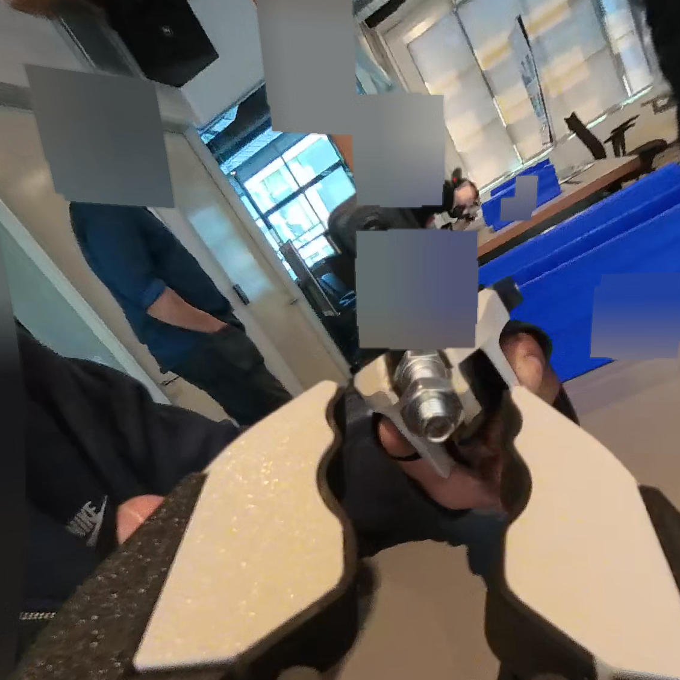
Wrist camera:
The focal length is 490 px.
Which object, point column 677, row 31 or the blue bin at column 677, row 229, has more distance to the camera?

point column 677, row 31

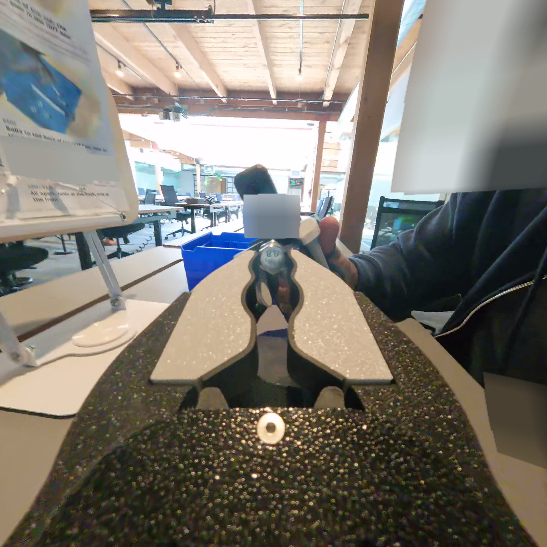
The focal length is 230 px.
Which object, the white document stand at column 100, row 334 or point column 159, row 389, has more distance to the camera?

the white document stand at column 100, row 334

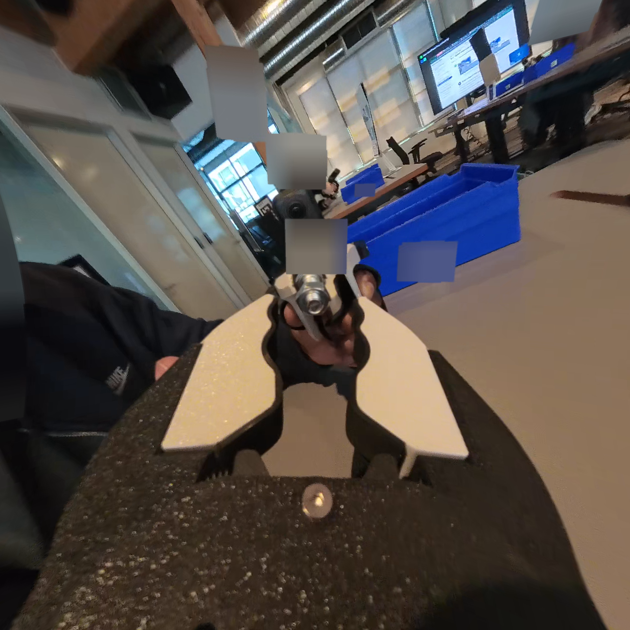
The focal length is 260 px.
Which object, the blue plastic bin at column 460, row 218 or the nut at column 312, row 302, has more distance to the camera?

the blue plastic bin

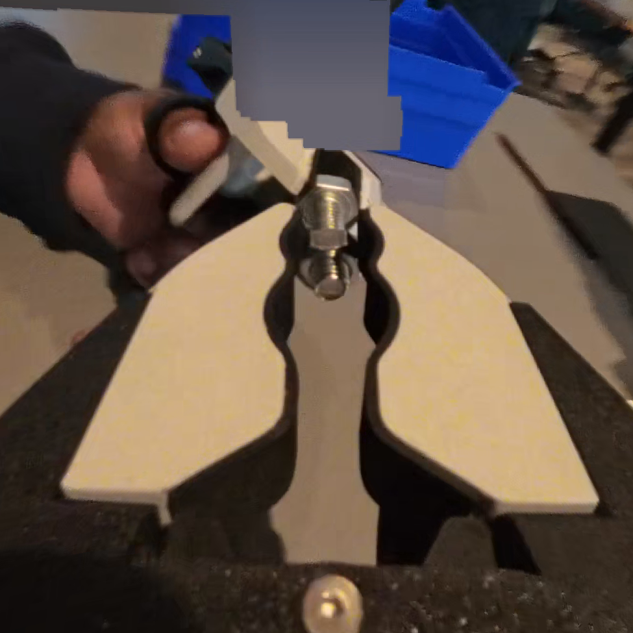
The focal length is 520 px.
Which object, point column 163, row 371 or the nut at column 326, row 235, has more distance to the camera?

the nut at column 326, row 235

